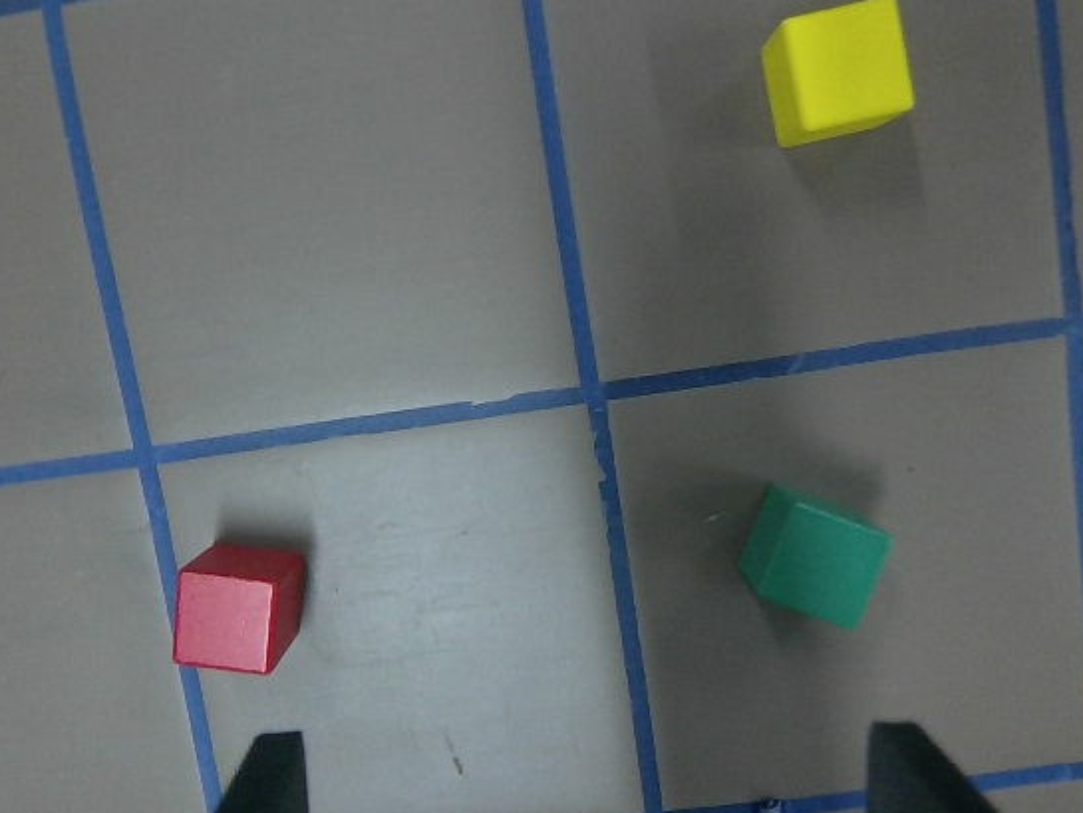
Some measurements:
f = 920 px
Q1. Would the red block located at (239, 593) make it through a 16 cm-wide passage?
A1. Yep.

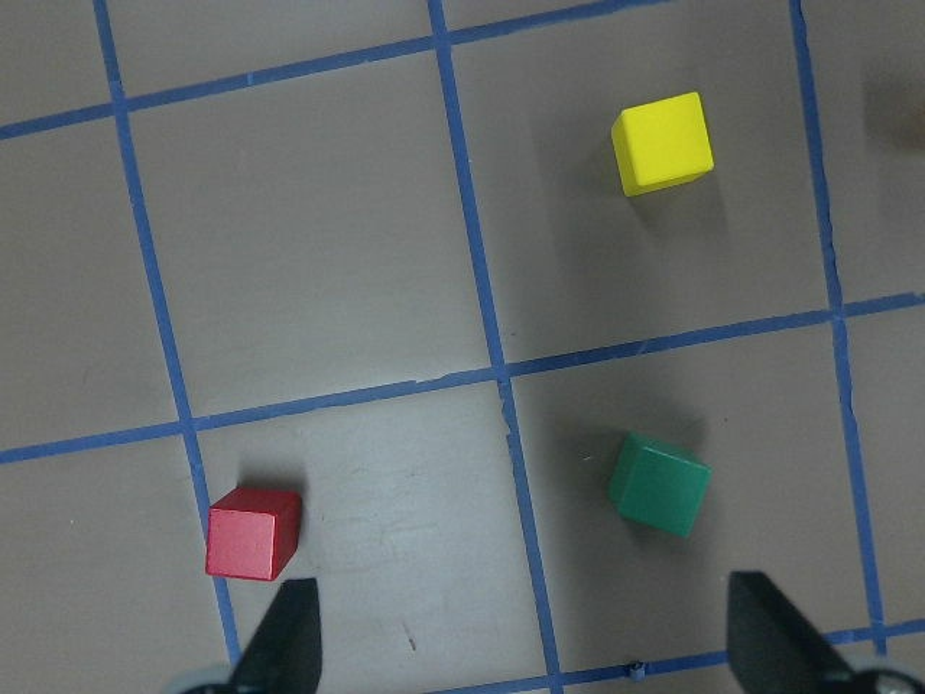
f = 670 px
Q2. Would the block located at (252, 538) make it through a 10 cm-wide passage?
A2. Yep.

